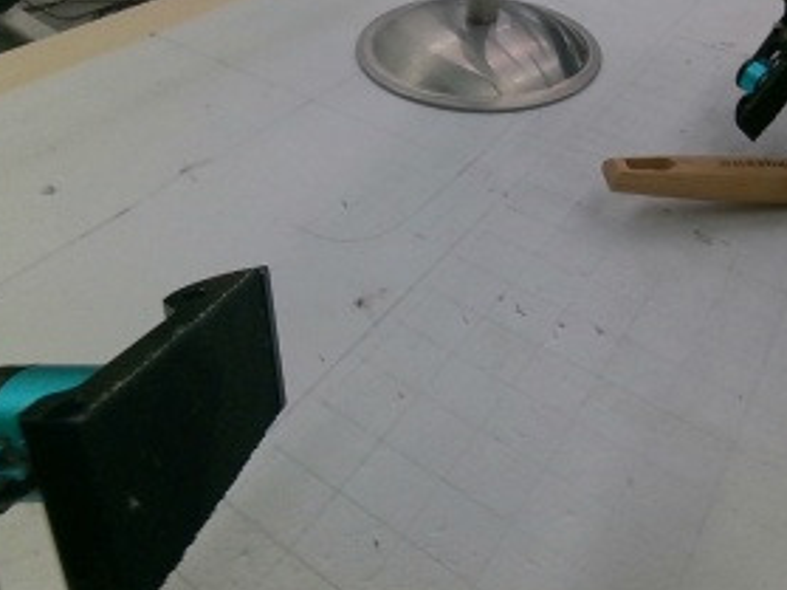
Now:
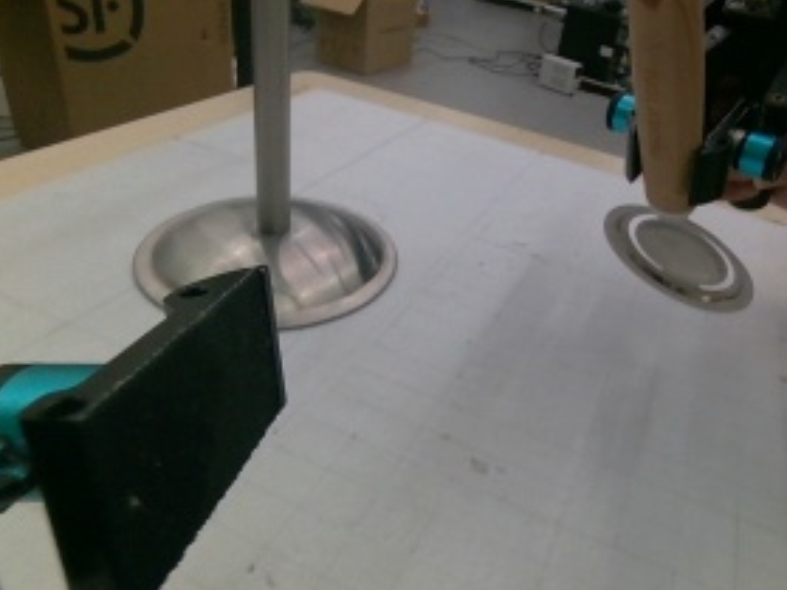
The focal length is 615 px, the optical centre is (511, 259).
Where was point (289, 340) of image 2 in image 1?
[502, 122]
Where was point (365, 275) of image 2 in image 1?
[568, 68]
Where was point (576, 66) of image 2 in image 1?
out of view
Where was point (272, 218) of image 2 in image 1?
[480, 8]
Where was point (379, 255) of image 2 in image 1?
[582, 50]
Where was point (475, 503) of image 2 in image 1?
[701, 269]
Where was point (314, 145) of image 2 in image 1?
out of view
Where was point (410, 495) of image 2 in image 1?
[637, 255]
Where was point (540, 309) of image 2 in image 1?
hidden
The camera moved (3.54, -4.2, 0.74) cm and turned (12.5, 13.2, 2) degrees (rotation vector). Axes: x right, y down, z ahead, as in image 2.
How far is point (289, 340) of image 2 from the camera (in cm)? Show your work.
In image 1: (502, 122)
Lens distortion: small
With the camera's turn undone = (502, 122) rotated by (-12.5, -13.2, -2) degrees = (356, 260)
Disparity in y = 260 - 340 = -80 px
Pixels from centre = 260 - 259 = 1 px
Depth = (focal length * move down - pixels from centre * move ahead) / disparity = (615 * (-4.2) - 1 * 0.74) / (-80) = (-2583 - 0.74) / (-80) = -2583.74 / (-80) = 32.3 cm
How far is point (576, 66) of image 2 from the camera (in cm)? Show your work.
In image 1: out of view, so can't triangulate
Depth by eye: about 307.0 cm
